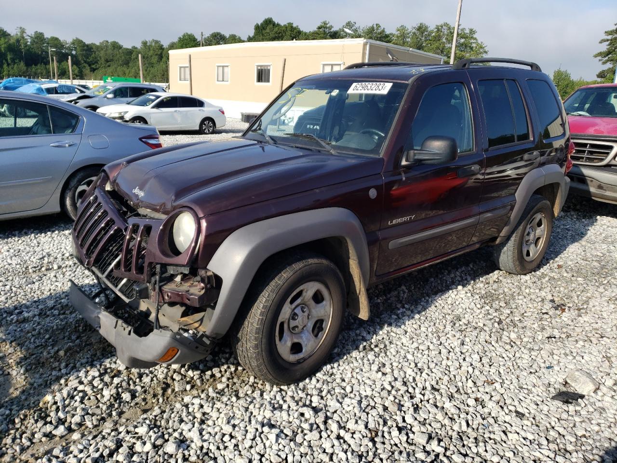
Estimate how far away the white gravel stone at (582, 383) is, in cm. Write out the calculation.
Edges: (569, 371), (594, 392)
Actual size: about 22.2 cm
Size in the image = sqrt((594 - 569)^2 + (392 - 371)^2) = 33 px
Focal length: about 490 px
Distance = focal length * actual size / size in the image = 490 * 22.2 / 33 = 329.6 cm
